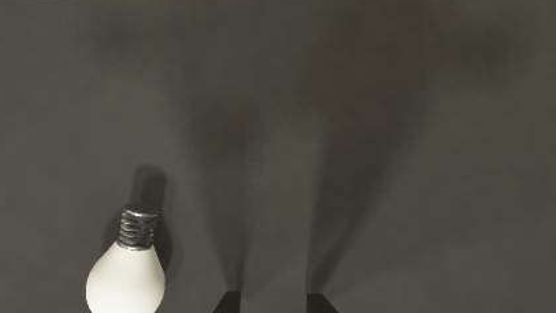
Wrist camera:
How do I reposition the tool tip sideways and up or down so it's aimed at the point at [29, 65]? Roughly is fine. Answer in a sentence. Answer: The in-plane displacement between the gripper axis and the point at [29, 65] amounts to 8 centimetres to the left and 8 centimetres up.
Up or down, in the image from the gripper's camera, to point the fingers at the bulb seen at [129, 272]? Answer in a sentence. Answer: The gripper, to aim squarely at the bulb seen at [129, 272], must move in the image up.
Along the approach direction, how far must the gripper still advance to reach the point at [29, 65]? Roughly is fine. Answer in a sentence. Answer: The remaining forward travel before the fingers are even with the point at [29, 65] is 1 centimetre.
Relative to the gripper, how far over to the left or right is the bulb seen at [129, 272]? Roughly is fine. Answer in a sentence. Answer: Seen from the wrist camera, the bulb seen at [129, 272] is offset from the fingertips by 5 centimetres to the left.
